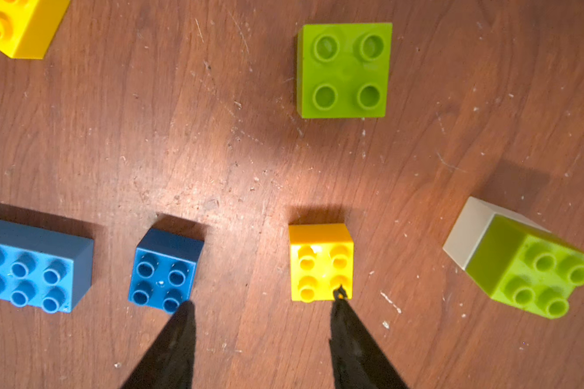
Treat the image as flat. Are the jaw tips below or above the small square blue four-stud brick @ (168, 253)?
Below.

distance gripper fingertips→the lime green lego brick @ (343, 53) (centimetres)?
8.8cm.

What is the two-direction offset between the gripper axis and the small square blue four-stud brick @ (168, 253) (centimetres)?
5.4cm to the left and 2.2cm down.

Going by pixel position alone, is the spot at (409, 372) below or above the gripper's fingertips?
Below.

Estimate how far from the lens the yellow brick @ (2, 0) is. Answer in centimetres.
12.0cm.

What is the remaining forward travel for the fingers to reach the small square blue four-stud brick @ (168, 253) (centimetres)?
5.0cm.

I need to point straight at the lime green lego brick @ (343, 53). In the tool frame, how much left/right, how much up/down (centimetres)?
2.4cm to the right and 7.1cm up.

